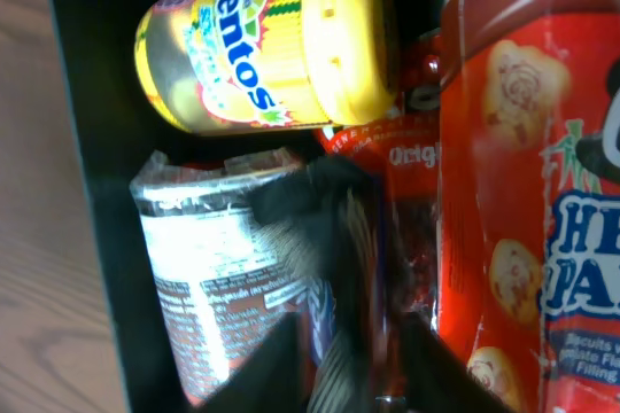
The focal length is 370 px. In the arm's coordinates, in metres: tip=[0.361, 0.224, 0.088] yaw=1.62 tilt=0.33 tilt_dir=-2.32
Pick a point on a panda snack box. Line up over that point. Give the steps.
Panda snack box: pixel (580, 248)
Spot straight below the gripper: (377, 281)
Offset right in the image ≈ 0.050 m
Offset up in the image ≈ 0.028 m
Image right, in the arm's axes = (cos(yaw), sin(yaw)) = (cos(1.62), sin(1.62)) = (-0.049, 0.999)
Image up, in the arm's axes = (-sin(yaw), cos(yaw)) = (-0.999, -0.049)
Move = offset right × image right + offset up × image up = 0.050 × (-0.049, 0.999) + 0.028 × (-0.999, -0.049) = (-0.030, 0.049) m
Goal = tip + move = (0.361, 0.224) + (-0.030, 0.049) = (0.331, 0.273) m
Distance to move = √((-0.030)² + 0.049²) = 0.057 m
Lined up to begin with (within 0.02 m)? 0.057 ≥ 0.02, so no
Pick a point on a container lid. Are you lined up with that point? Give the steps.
Container lid: pixel (350, 45)
Spot straight below the gripper: (377, 281)
Offset right in the image ≈ -0.008 m
Offset up in the image ≈ 0.078 m
Image right, in the arm's axes = (cos(yaw), sin(yaw)) = (cos(1.62), sin(1.62)) = (-0.049, 0.999)
Image up, in the arm's axes = (-sin(yaw), cos(yaw)) = (-0.999, -0.049)
Move = offset right × image right + offset up × image up = -0.008 × (-0.049, 0.999) + 0.078 × (-0.999, -0.049) = (-0.078, -0.012) m
Goal = tip + move = (0.361, 0.224) + (-0.078, -0.012) = (0.283, 0.212) m
Distance to move = √((-0.078)² + (-0.012)²) = 0.079 m
Lined up (within 0.02 m)? 0.079 ≥ 0.02, so no
